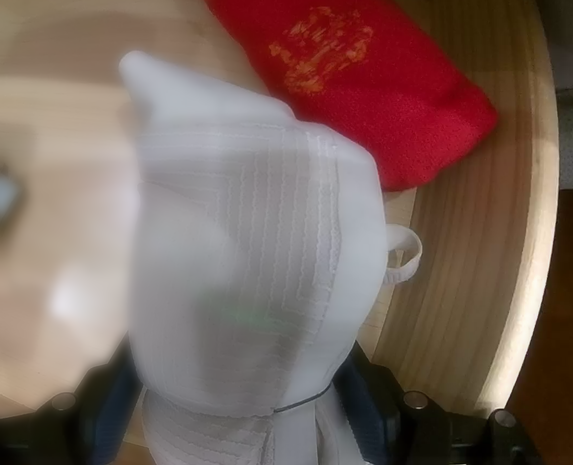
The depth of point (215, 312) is 6.9 centimeters.
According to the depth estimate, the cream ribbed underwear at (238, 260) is 6.7 centimeters from the camera.
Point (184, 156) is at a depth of 6.8 centimeters.
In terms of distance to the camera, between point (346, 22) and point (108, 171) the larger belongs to point (108, 171).
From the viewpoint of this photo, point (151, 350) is 7.5 centimeters away.
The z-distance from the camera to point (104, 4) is 9.8 centimeters.
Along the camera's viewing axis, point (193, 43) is 11.0 centimeters out.
